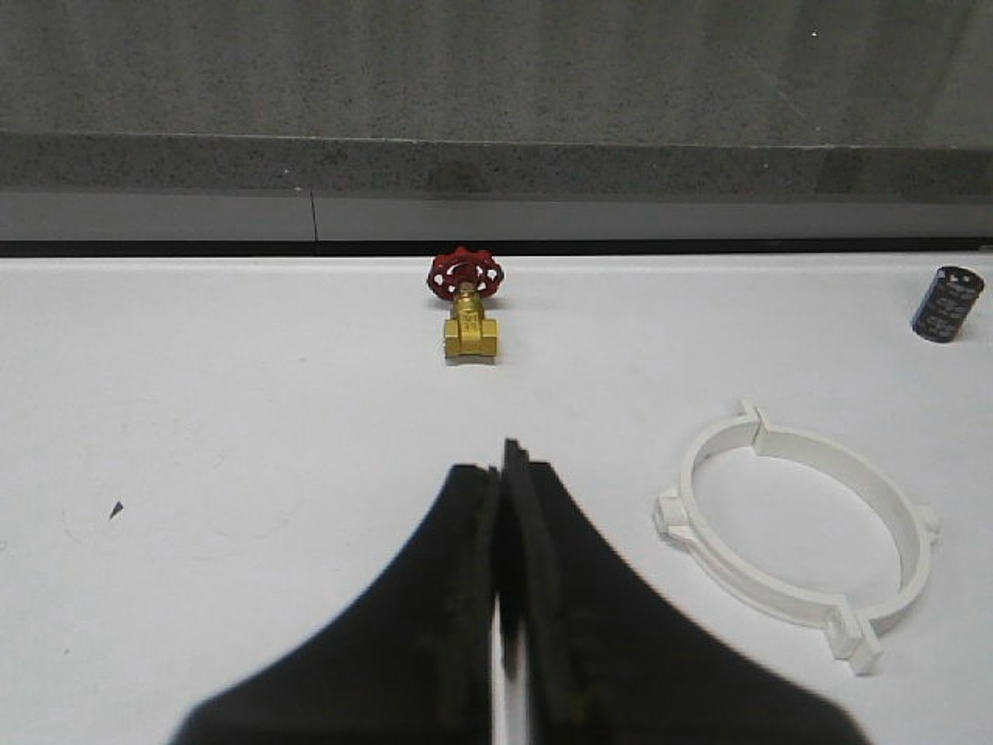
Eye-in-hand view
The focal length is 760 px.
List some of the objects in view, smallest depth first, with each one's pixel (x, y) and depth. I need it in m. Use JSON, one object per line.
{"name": "white plastic ring", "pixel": [851, 634], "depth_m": 0.342}
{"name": "brass valve", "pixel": [469, 331], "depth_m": 0.483}
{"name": "black cylinder", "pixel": [951, 292], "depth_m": 0.512}

